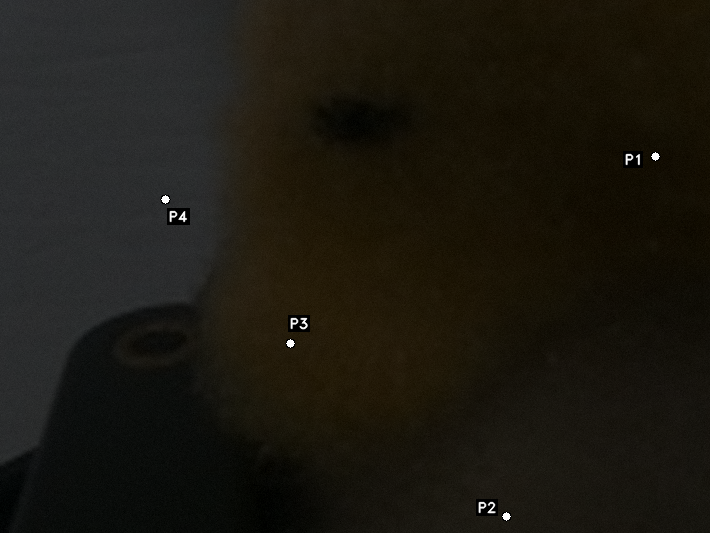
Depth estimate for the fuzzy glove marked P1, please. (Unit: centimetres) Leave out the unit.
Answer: 5.6
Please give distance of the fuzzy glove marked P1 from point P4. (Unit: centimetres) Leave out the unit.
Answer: 7.2
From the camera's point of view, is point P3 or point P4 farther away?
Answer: point P4
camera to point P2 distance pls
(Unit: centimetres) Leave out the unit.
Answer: 6.5
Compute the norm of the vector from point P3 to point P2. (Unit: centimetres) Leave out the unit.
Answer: 1.7
